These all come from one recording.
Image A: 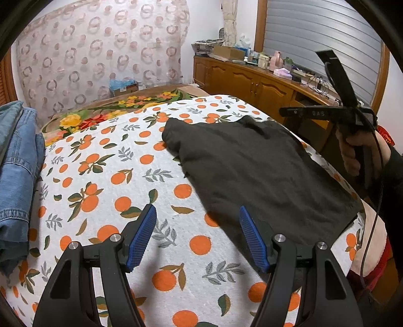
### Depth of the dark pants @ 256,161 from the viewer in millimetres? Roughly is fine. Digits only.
190

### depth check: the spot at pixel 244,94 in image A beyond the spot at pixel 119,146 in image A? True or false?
true

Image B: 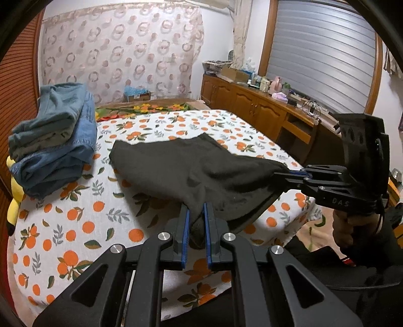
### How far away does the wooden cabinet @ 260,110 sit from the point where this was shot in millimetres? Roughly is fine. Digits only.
1396

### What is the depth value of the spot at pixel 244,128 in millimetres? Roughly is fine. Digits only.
477

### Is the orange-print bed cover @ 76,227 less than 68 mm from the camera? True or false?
false

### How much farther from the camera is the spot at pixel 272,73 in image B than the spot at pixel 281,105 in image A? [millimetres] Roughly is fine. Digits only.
474

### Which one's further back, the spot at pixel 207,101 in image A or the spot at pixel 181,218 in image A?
spot at pixel 207,101 in image A

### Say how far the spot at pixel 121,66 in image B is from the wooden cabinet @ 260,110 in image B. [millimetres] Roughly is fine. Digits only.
1711

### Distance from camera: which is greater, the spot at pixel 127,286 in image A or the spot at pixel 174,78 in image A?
spot at pixel 174,78 in image A

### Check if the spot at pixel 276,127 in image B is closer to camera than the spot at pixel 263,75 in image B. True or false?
true

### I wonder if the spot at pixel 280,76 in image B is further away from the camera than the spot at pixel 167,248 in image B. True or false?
true

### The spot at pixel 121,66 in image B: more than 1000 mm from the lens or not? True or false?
true

